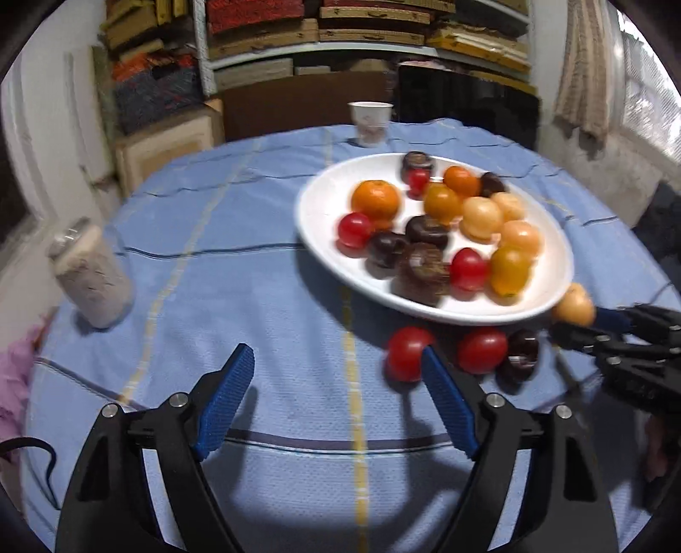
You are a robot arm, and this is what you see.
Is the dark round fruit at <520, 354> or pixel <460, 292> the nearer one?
the dark round fruit at <520, 354>
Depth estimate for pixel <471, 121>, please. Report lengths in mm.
1084 mm
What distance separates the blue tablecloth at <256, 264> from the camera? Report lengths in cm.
21.8 cm
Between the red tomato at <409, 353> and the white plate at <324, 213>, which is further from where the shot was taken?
the white plate
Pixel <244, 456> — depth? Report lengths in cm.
11.1 cm
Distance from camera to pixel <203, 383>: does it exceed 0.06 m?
yes
